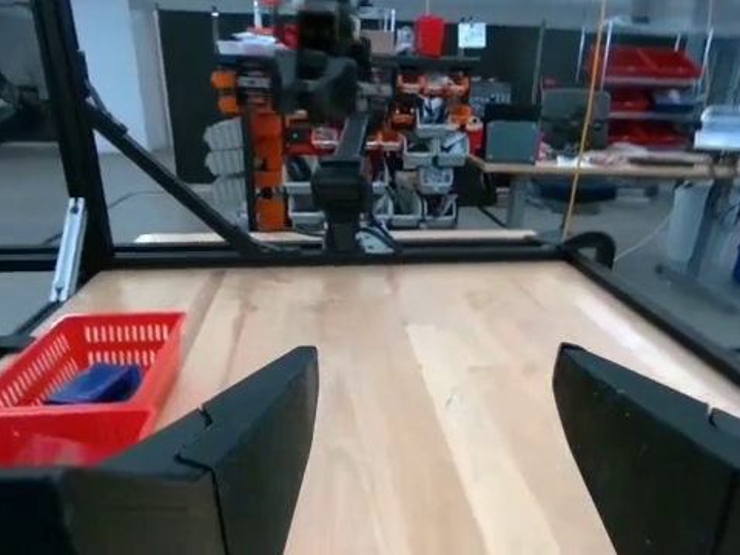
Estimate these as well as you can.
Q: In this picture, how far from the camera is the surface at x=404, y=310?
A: approximately 0.63 m
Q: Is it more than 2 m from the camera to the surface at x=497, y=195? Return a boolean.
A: true
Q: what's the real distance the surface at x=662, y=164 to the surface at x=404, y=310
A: approximately 2.41 m
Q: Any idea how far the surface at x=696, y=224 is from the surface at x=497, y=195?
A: approximately 1.27 m
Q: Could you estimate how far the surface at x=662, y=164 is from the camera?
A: approximately 2.46 m
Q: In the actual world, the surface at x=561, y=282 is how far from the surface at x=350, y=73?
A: approximately 0.42 m
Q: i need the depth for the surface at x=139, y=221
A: approximately 3.36 m
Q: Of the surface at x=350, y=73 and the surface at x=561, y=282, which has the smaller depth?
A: the surface at x=350, y=73
